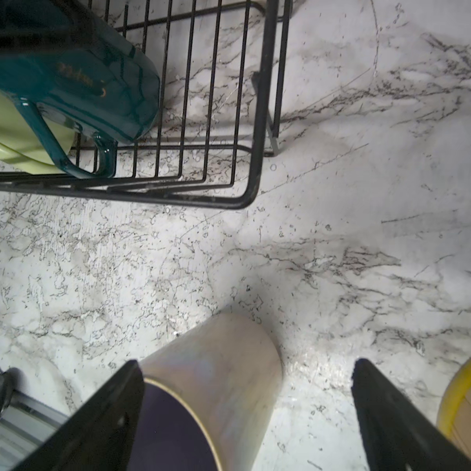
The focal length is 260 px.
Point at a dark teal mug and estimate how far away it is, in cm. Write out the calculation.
Position in the image: (93, 89)
Endpoints: (32, 128), (131, 44)
Apparent size = sqrt((131 - 32)**2 + (128 - 44)**2) = 130 px
Physical size ~ 9.6 cm
Distance = focal length * physical size / apparent size = 260 * 9.6 / 130 = 19.2 cm
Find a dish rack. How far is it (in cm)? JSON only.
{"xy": [195, 162], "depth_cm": 25.5}
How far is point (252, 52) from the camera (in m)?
0.24
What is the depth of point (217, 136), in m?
0.25
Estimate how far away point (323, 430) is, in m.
0.21
